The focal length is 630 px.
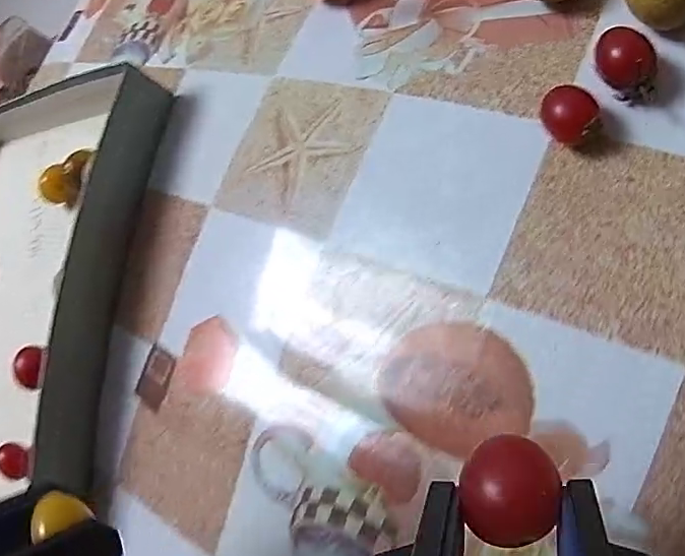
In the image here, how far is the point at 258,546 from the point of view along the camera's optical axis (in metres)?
0.215

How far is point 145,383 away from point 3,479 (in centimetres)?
13.4

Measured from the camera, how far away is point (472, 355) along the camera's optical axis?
0.192 m

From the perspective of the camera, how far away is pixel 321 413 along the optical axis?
0.214 meters

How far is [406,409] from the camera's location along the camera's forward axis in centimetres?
19.8

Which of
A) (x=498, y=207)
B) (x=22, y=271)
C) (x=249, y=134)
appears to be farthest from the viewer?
(x=22, y=271)

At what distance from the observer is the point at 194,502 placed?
23.5cm

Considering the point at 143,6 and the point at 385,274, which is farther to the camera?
the point at 143,6

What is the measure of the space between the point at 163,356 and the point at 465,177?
0.481 feet

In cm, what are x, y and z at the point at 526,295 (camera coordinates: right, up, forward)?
(5.7, -0.5, 18.8)

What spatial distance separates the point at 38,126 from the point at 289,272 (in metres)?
0.248

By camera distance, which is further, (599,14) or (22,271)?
(22,271)

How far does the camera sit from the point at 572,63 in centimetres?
20.2

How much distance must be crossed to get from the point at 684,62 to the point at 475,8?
0.086m

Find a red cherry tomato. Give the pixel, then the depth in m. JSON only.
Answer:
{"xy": [509, 491], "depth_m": 0.105}

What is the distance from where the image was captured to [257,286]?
24.4cm

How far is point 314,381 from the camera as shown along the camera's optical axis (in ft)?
0.718

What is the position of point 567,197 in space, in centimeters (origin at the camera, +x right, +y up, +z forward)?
(7.1, 2.7, 19.0)
